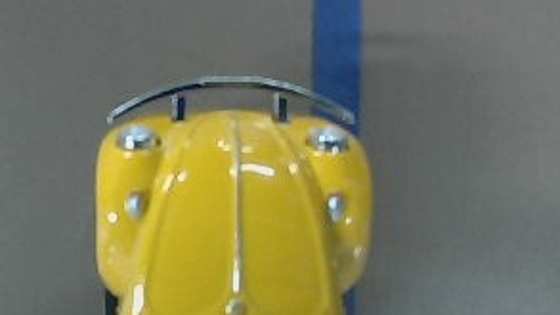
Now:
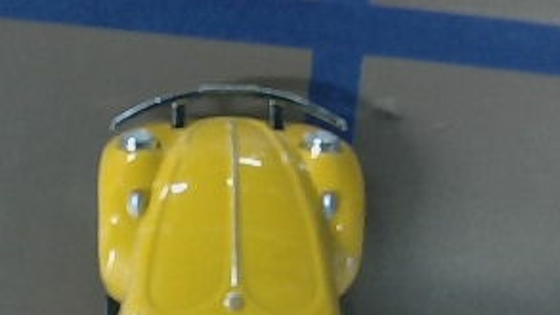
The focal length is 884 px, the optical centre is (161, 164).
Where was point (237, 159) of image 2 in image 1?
moved
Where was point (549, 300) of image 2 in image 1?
out of view
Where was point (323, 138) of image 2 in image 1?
moved
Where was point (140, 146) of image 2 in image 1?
moved
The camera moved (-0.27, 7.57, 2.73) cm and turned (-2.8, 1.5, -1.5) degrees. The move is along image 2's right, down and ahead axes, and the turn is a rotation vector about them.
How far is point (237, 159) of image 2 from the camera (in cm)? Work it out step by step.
Same point in image 1: it moved, so can't triangulate
Depth by eye ≈ 15.2 cm
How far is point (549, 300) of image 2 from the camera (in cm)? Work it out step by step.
Same point in image 1: out of view, so can't triangulate
Depth by eye ≈ 17.9 cm
